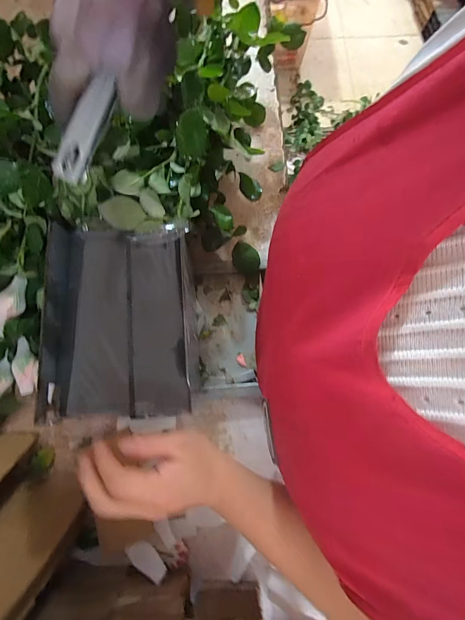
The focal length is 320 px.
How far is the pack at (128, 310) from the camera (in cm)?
35.9
